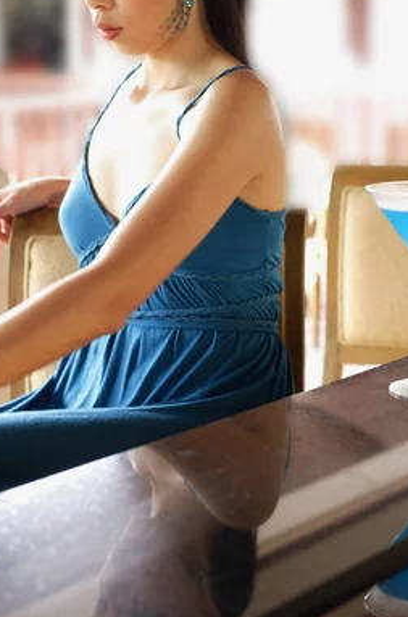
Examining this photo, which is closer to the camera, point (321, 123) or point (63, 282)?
point (63, 282)

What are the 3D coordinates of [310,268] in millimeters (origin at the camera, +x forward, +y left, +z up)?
(3705, -303, 115)

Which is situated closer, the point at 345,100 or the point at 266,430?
the point at 266,430

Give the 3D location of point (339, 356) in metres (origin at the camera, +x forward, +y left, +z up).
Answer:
(2.15, -0.22, -0.08)

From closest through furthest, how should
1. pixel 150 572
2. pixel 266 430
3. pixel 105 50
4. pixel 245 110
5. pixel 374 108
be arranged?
pixel 150 572, pixel 266 430, pixel 245 110, pixel 374 108, pixel 105 50

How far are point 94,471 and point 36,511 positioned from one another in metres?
0.08

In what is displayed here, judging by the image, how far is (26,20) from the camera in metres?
15.2

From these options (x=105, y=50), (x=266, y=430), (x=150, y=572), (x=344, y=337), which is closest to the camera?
(x=150, y=572)

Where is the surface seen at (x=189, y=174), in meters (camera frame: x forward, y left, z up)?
(1.35, 0.02, 0.14)

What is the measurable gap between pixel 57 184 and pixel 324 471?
0.99 meters

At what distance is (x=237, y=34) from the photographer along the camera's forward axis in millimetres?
1621

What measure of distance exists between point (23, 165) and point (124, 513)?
6.34 m

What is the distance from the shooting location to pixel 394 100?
322 inches

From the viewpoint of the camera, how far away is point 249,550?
2.51ft

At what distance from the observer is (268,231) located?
156 centimetres

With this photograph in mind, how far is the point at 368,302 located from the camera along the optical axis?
211cm

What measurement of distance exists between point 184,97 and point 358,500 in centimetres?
81

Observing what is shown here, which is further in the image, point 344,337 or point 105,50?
point 105,50

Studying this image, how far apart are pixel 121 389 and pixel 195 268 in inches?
6.7

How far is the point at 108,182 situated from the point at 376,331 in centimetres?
65

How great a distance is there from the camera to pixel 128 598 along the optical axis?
689 millimetres

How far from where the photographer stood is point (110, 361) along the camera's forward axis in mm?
1571

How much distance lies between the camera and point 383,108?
8.25m
